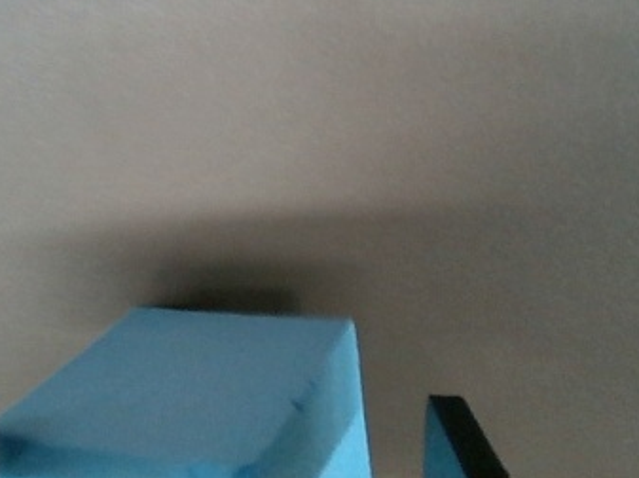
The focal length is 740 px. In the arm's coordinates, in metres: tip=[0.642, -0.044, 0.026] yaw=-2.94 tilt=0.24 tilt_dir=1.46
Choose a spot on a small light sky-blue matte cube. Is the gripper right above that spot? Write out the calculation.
Small light sky-blue matte cube: pixel (194, 465)
Where the gripper would land: (210, 437)
Gap right in the image ≈ 0.003 m
Gap up in the image ≈ 0.022 m (measured in the arm's xy plane; from this camera angle, the point appears below the landing spot)
Image right, in the arm's axes = (cos(yaw), sin(yaw)) = (cos(-2.94), sin(-2.94)) = (-0.980, -0.200)
Image up, in the arm's axes = (-sin(yaw), cos(yaw)) = (0.200, -0.980)
Move = gap right × image right + gap up × image up = 0.003 × (-0.980, -0.200) + 0.022 × (0.200, -0.980) = (0.001, -0.022) m
Goal = tip + move = (0.642, -0.044) + (0.001, -0.022) = (0.643, -0.066) m
Length of the move = √(0.001² + (-0.022)²) = 0.022 m
Lined up (within 0.02 m)? 0.022 ≥ 0.02, so no
